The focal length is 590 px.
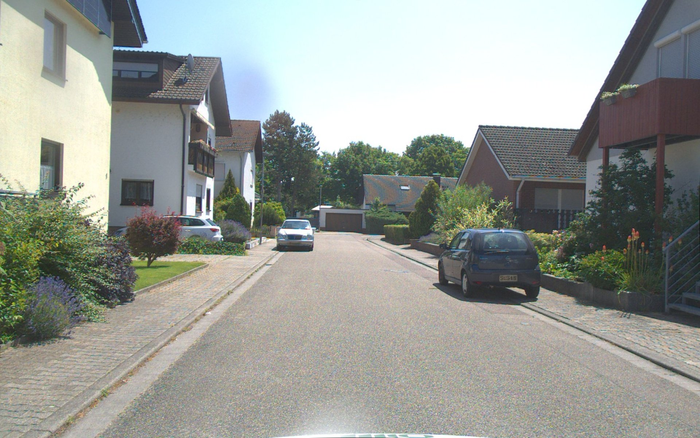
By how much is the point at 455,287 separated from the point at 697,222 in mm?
5204

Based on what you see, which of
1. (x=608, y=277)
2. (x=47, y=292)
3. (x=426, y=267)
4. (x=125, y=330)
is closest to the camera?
(x=47, y=292)

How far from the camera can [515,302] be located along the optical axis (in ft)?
38.8

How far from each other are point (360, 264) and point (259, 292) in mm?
8250

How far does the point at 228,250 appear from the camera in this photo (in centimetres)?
2311

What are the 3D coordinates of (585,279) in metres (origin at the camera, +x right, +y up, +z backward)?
(4.95, -1.31, -12.67)

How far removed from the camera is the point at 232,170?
156ft

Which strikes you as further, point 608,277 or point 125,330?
point 608,277

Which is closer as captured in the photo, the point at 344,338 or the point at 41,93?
the point at 344,338

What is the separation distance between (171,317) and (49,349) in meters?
2.38

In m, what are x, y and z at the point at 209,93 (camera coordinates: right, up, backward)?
(-8.13, 6.46, -32.75)

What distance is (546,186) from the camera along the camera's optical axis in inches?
1129

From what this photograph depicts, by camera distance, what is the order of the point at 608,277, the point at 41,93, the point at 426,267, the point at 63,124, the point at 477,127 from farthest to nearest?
the point at 477,127 > the point at 426,267 > the point at 63,124 > the point at 41,93 > the point at 608,277

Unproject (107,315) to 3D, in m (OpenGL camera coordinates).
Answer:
(-3.58, -1.37, -8.49)

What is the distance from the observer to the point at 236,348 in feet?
22.5

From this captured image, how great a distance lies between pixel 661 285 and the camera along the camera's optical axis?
1105 centimetres

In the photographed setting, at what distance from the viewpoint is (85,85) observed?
1557cm

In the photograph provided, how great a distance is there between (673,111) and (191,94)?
815 inches

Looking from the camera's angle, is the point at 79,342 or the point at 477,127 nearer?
the point at 79,342

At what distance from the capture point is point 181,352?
22.0 ft

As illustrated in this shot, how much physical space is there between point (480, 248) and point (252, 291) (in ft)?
15.9

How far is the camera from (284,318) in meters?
8.83

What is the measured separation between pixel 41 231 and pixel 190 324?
2.28 meters
